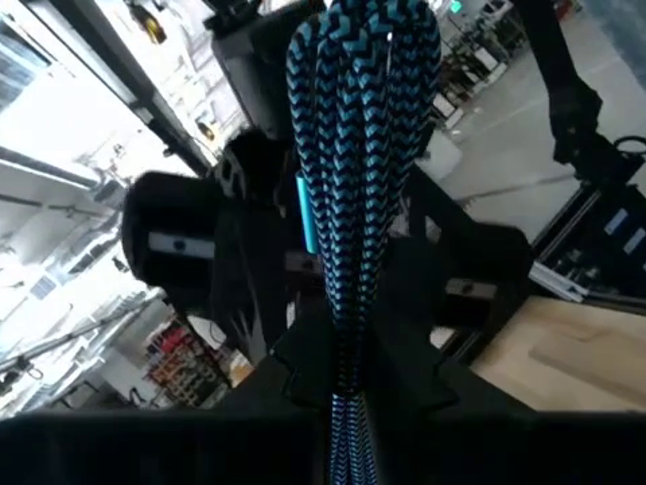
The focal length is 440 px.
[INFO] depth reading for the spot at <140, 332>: 4.6 m
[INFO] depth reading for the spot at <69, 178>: 3.2 m
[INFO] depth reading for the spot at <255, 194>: 0.2 m
